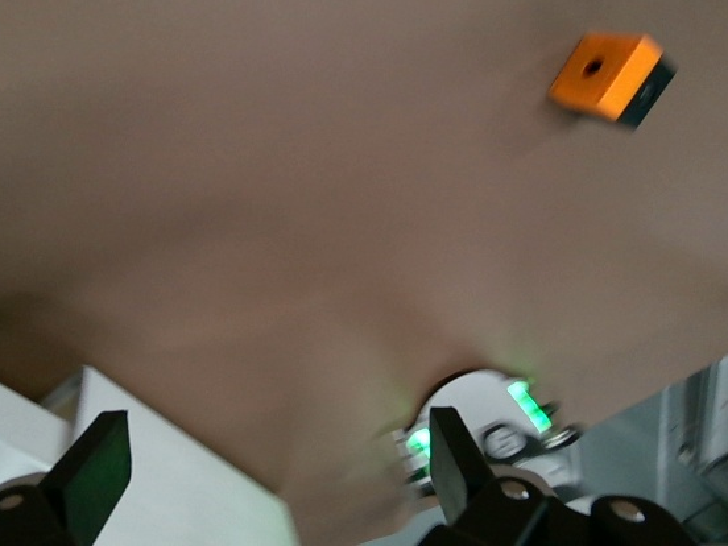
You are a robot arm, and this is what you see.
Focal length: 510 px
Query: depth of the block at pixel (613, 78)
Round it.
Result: ~20 in
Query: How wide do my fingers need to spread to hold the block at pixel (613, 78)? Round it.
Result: ~4 in
